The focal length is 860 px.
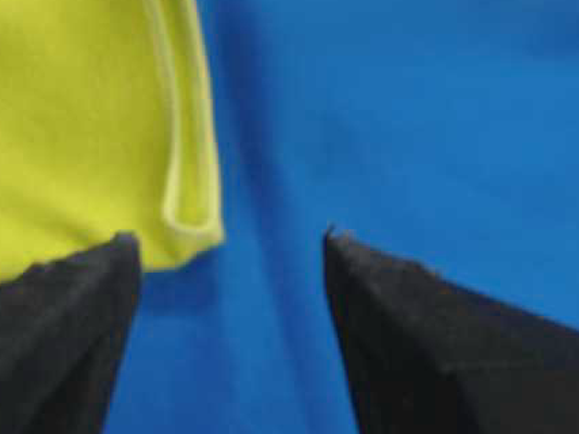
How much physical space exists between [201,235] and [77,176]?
0.046 meters

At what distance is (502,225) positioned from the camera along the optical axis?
29.9 cm

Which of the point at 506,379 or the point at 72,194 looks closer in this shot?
the point at 506,379

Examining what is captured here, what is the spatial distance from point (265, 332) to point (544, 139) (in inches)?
4.64

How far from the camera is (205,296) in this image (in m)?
0.287

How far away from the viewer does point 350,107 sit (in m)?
0.301

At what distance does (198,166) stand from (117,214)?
3.1 centimetres

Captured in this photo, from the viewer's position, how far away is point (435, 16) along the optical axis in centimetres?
31.1

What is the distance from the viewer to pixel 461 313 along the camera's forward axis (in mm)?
103

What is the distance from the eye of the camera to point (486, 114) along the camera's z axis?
306mm

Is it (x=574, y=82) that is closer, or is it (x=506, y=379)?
(x=506, y=379)

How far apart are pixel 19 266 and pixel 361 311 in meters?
0.171

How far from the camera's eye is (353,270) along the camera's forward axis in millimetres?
131

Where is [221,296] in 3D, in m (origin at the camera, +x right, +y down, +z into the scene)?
(-0.023, 0.027, 0.287)

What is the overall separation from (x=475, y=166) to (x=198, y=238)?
101mm

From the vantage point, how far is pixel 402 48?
30.8cm

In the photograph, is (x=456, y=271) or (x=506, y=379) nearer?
(x=506, y=379)

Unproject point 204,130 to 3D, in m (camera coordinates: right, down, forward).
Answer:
(-0.028, -0.028, 0.282)

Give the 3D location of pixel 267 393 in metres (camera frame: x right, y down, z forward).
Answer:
(-0.007, 0.058, 0.284)

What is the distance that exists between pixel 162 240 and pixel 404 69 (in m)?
0.105

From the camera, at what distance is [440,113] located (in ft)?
0.999
